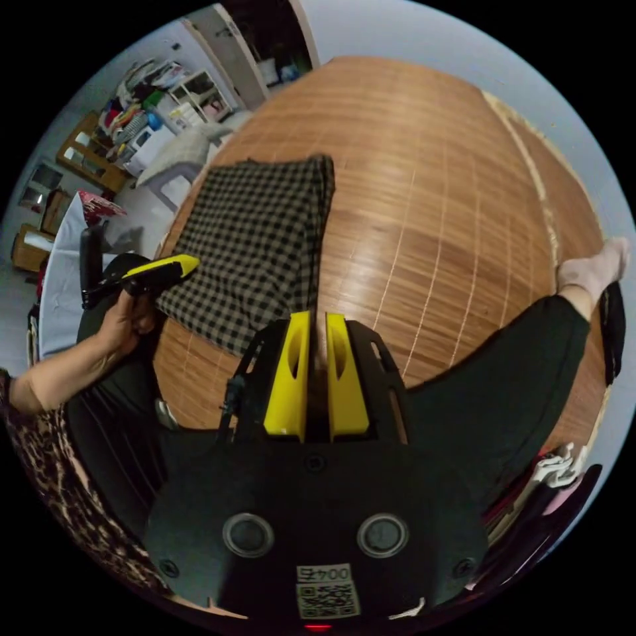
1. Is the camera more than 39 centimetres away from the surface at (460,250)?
No
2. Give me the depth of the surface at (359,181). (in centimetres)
Approx. 28.8 centimetres
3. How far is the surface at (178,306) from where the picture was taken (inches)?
Approx. 11.4 inches
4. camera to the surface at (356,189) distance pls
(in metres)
Approx. 0.289 metres
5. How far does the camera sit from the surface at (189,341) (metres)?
Approx. 0.327 metres
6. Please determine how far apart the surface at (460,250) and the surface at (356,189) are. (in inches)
Approx. 8.6 inches
